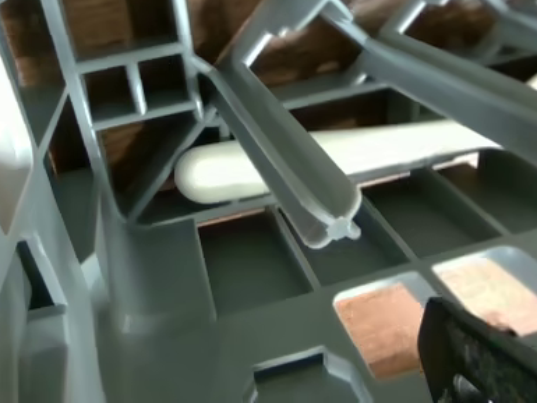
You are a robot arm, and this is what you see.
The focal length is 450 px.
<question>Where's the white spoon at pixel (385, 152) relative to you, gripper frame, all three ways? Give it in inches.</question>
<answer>Using the gripper's own axes, the move from the fingertips to the white spoon at pixel (385, 152) is 2.4 inches right, 0.1 inches up and 2.9 inches forward.</answer>
